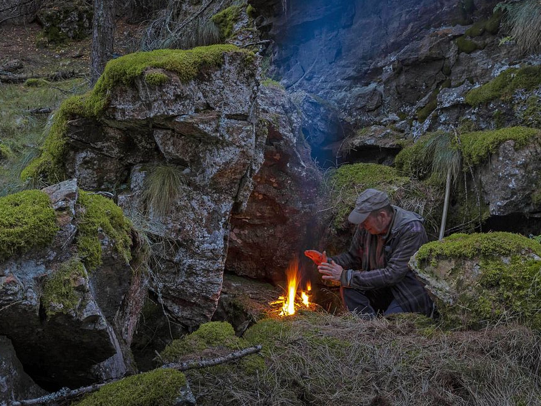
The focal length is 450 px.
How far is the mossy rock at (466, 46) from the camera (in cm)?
592.6
